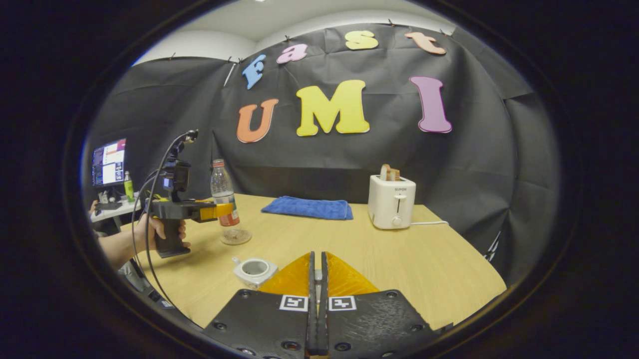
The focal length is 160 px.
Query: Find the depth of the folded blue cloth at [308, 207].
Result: 679 millimetres.
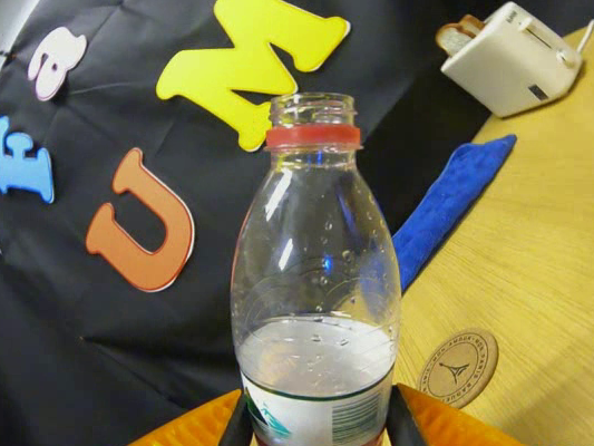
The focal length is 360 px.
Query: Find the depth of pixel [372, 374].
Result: 104 millimetres.
